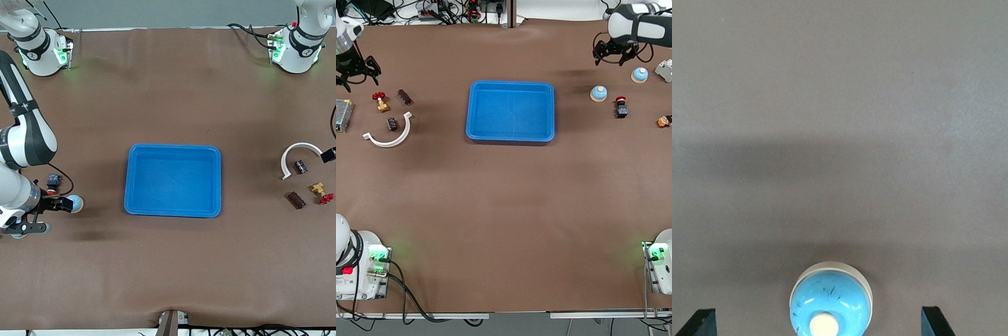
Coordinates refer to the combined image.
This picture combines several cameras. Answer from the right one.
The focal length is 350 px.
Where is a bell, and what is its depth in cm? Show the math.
Position in the image: (828, 308)
Endpoints: (789, 307), (872, 307)
Size in pixels = 872 - 789 = 83 px
Actual size: about 5.9 cm
Distance from the camera = focal length * actual size / size in pixels = 350 * 5.9 / 83 = 24.9 cm
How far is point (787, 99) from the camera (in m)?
0.26
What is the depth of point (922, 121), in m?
0.25
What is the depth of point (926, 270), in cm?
26.7
